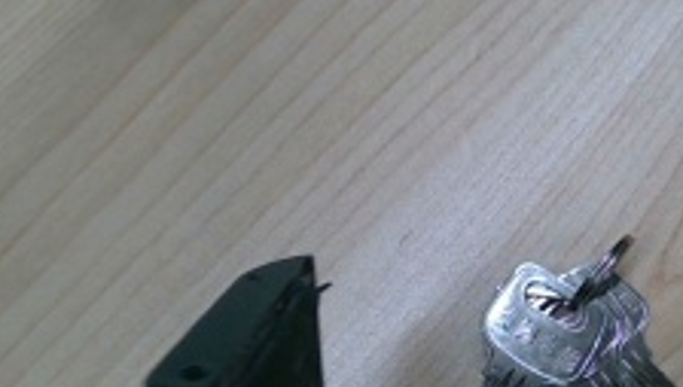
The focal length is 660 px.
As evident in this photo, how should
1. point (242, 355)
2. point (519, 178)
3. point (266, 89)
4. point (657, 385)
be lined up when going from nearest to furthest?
point (242, 355) < point (657, 385) < point (519, 178) < point (266, 89)

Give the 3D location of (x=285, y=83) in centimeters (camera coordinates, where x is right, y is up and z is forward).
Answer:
(-1.3, 2.6, 16.7)

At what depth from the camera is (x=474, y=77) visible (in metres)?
0.156

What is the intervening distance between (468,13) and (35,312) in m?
0.124

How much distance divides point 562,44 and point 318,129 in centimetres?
6.1

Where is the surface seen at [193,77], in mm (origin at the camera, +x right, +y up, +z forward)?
(-35, 28, 173)

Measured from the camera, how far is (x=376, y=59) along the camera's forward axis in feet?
0.534

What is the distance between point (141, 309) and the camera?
0.160m

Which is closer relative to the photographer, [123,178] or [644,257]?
[644,257]

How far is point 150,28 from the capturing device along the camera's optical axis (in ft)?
0.589

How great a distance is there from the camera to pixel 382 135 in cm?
15.7

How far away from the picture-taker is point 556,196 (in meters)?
0.143

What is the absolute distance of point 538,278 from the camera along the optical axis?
13.8cm

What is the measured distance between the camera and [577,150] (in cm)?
14.5

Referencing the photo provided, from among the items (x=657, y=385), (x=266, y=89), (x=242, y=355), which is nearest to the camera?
(x=242, y=355)

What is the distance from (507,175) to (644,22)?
49 millimetres

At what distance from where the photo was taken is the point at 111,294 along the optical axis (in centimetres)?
16.2

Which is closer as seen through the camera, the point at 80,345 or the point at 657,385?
the point at 657,385

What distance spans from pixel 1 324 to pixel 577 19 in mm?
153

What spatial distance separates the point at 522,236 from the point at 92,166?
105 mm

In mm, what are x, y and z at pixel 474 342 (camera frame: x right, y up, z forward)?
(29, -32, 139)

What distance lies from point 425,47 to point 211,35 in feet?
0.175

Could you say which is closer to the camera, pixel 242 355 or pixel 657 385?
pixel 242 355
